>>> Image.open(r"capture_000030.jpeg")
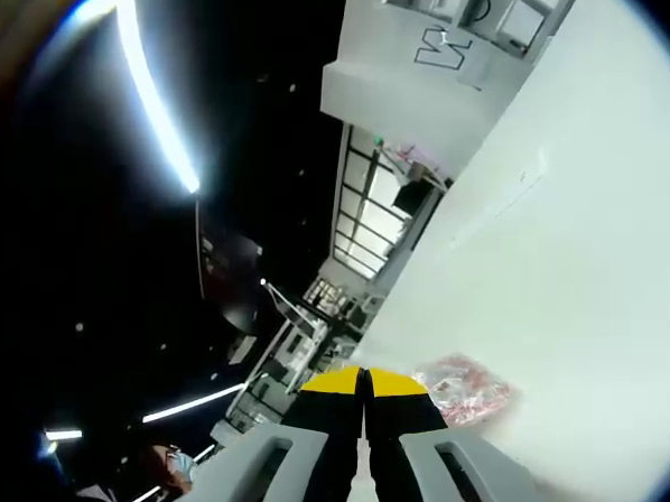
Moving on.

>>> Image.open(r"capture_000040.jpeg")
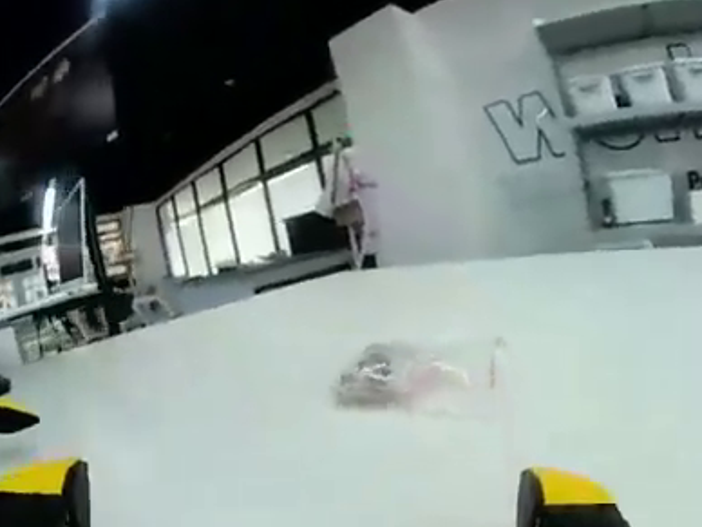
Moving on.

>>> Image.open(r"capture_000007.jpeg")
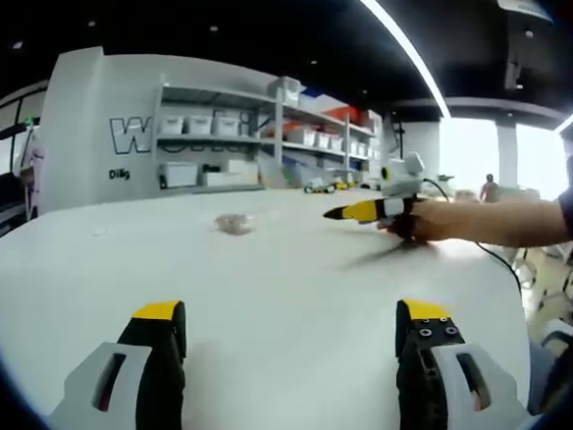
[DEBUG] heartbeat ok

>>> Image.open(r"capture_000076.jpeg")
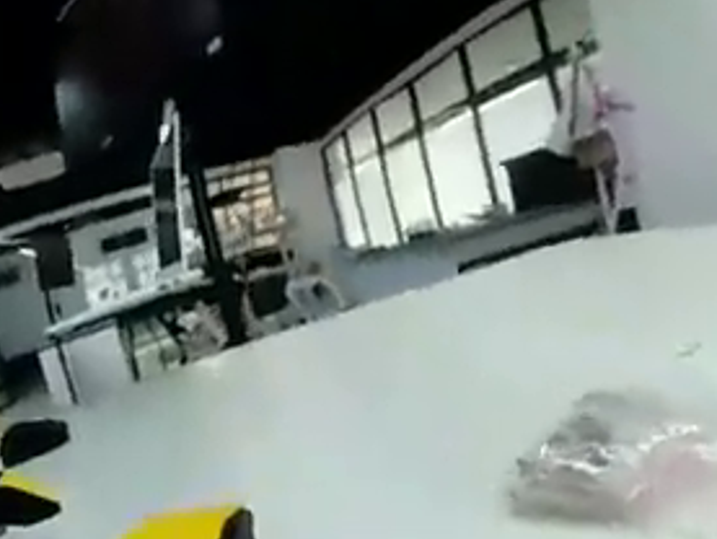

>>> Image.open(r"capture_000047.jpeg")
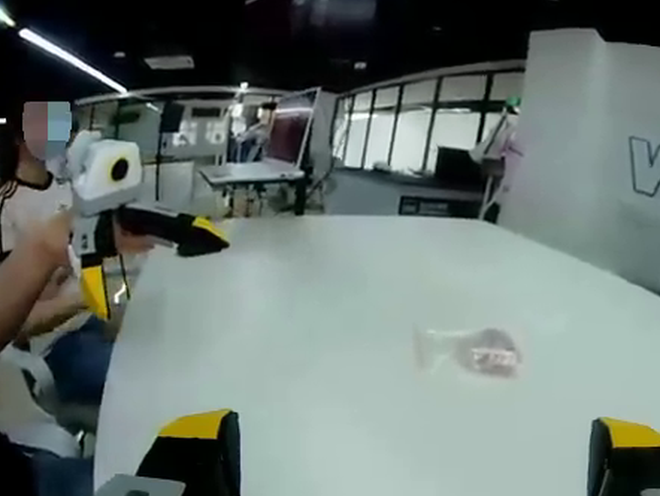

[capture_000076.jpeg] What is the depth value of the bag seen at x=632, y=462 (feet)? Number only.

0.6

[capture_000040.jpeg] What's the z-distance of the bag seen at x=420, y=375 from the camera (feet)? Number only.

1.0

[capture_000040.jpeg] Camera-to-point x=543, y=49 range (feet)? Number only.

5.4

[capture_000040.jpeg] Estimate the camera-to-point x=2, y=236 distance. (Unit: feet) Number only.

13.0

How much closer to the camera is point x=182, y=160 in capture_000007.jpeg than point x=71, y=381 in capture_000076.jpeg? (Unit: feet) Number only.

3.6

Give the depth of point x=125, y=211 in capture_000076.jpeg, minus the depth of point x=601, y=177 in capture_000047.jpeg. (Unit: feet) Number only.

13.3

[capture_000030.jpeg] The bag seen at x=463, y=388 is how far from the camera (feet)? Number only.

0.4

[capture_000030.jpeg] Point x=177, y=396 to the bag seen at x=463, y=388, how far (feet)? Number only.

16.8

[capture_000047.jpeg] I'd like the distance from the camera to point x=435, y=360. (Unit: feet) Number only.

1.1

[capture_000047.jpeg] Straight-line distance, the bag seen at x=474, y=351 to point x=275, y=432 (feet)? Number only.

0.8

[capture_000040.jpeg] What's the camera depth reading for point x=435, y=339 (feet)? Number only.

1.2

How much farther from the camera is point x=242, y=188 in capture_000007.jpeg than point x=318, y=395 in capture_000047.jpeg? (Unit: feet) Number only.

7.3

